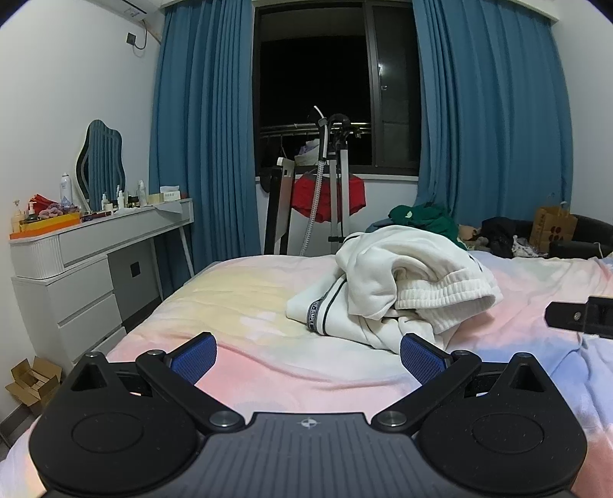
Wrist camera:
Question: Is the distance from the camera to the crumpled white sweatshirt seen at [387, 283] smaller than the distance from the camera to the point at [486, 239]?
Answer: Yep.

Question: Please compute the straight-line distance between the bed seen at [245, 306] and the crumpled white sweatshirt seen at [387, 283].
Answer: Taking depth into account, the bed seen at [245, 306] and the crumpled white sweatshirt seen at [387, 283] are 0.28 meters apart.

Question: In this photo, does the bed seen at [245, 306] lie less than 1.1 meters from the point the shot was taken from?
Answer: Yep.

